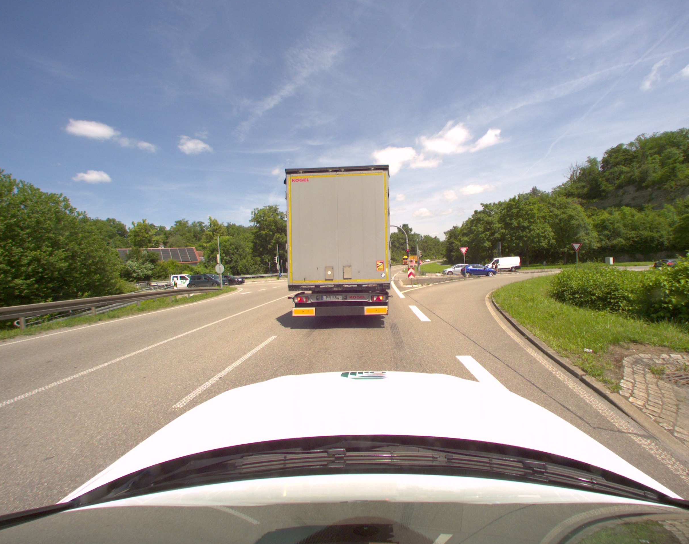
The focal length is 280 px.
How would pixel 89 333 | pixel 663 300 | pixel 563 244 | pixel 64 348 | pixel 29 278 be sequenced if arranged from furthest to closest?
pixel 563 244, pixel 29 278, pixel 89 333, pixel 64 348, pixel 663 300

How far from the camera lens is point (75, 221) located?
1613cm

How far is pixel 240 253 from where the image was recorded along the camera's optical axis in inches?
2504

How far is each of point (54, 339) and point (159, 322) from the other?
223 centimetres

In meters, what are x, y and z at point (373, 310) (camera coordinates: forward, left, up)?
(6.89, -0.73, -0.94)

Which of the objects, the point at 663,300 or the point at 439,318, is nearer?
the point at 663,300

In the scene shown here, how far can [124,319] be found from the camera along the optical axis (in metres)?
9.94

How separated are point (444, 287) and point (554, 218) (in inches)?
1603

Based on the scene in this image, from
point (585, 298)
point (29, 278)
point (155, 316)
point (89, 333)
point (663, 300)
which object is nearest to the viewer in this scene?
point (663, 300)

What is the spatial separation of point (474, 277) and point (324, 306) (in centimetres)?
2302

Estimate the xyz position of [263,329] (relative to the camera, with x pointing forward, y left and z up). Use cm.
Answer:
(726, 204, -144)

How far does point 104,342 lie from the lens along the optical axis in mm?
6595

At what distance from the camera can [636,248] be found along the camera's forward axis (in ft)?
167

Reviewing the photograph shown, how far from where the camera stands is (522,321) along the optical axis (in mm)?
6338

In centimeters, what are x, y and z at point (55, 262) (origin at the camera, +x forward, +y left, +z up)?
(1462, 1428, 50)

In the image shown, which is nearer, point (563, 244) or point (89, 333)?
point (89, 333)

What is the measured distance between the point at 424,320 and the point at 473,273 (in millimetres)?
23259

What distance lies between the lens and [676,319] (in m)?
5.05

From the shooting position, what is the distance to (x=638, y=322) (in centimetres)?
511

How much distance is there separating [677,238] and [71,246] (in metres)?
72.6

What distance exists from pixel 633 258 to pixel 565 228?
1697 centimetres

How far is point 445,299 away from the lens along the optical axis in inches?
484

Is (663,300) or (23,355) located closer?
(663,300)
